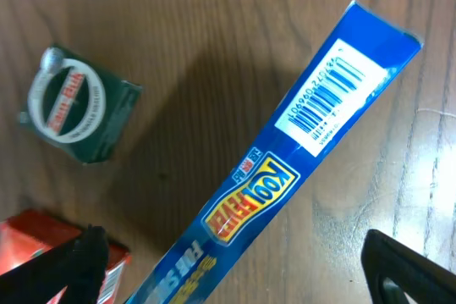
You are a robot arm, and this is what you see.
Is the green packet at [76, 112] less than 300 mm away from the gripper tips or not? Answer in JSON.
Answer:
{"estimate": true}
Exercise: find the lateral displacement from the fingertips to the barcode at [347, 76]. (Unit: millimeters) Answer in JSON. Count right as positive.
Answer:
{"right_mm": 35}
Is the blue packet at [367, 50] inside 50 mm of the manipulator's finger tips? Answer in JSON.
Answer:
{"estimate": false}
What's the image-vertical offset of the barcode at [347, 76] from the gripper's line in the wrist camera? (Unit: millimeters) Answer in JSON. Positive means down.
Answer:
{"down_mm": -57}
